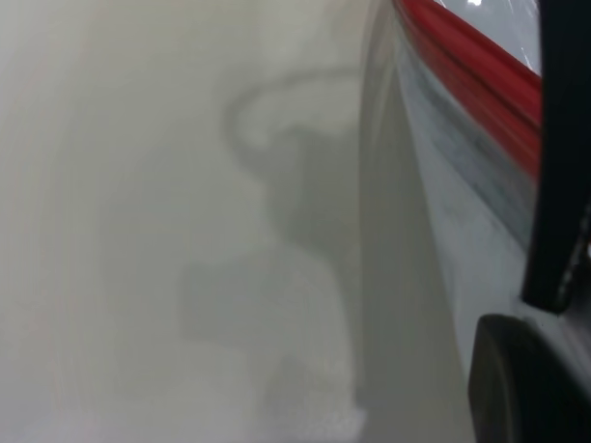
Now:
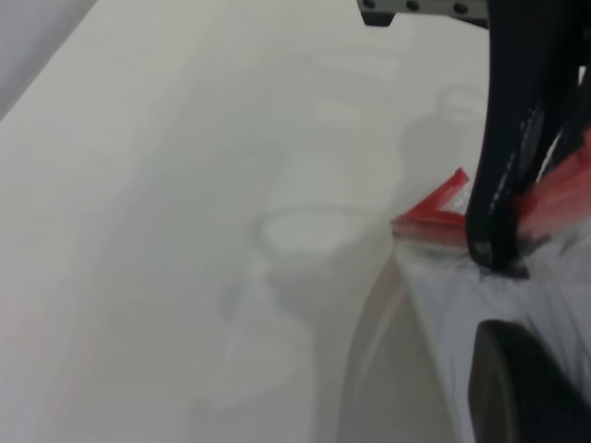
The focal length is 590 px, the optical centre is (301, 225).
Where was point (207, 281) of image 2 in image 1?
[95, 97]
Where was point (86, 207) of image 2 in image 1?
out of view
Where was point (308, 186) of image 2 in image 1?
out of view
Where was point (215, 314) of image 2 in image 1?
[113, 137]
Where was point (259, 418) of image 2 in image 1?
[187, 255]
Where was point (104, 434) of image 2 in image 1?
[0, 307]
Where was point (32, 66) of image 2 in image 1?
out of view
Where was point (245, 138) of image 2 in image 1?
out of view
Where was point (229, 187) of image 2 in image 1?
out of view
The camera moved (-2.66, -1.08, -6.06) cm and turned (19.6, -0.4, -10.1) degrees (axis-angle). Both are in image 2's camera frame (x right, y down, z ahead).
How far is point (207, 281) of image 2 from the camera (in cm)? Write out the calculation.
Match in image 1: (95, 97)
Lens distortion: small
Corrected for the turn = (95, 97) rotated by (-19.6, 0.4, 10.1) degrees = (112, 267)
Disparity in x = 112 − 207 = -95 px
Pixels from centre = 112 − 301 = -189 px
Depth = (focal length × move right − pixels from centre × move ahead) ÷ disparity = (590 × (-2.66) − (-189) × (-6.06)) ÷ (-95) = (-1569.4 − 1145.34) ÷ (-95) = -2714.74 ÷ (-95) = 28.6 cm
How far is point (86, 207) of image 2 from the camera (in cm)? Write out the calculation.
Match in image 1: out of view, so can't triangulate
Depth by eye ≈ 31.3 cm
